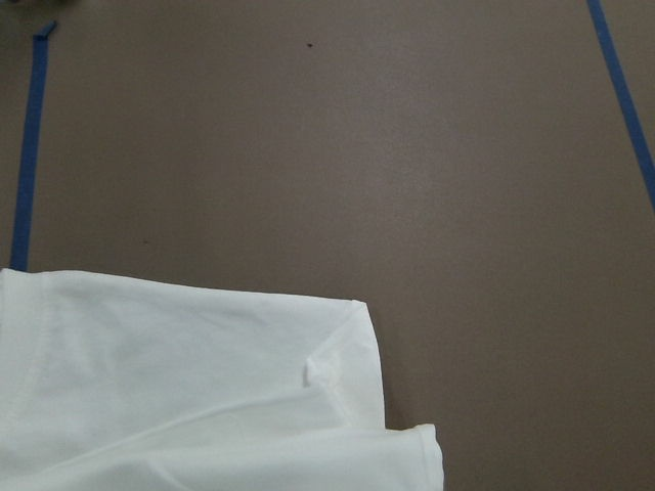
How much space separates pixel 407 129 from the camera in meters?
0.317

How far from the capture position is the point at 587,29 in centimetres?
34.8

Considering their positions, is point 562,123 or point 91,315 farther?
point 562,123

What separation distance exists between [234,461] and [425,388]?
0.109 metres

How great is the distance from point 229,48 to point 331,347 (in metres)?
0.221

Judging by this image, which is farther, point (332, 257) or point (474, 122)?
point (474, 122)

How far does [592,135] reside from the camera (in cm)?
31.9

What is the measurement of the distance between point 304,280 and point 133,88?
17.8cm

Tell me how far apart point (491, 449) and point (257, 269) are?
0.540 feet

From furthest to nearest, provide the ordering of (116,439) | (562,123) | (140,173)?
(562,123) > (140,173) > (116,439)

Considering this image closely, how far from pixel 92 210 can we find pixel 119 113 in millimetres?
70

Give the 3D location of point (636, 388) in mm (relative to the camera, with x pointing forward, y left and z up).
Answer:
(268, -175, -82)

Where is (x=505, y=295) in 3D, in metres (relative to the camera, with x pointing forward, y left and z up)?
(0.282, -0.105, -0.031)

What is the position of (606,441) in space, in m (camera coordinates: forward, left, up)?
(0.258, -0.152, -0.108)

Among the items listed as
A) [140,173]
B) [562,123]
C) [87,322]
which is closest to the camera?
[87,322]

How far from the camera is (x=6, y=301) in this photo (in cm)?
27.1

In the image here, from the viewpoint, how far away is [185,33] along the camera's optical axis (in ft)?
1.102

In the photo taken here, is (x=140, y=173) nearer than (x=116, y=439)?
No

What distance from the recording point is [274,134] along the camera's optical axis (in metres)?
0.313

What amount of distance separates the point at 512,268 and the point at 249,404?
0.173 meters

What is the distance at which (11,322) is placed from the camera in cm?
26.6

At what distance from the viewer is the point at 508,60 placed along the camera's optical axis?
0.337m

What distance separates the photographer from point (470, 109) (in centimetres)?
32.3
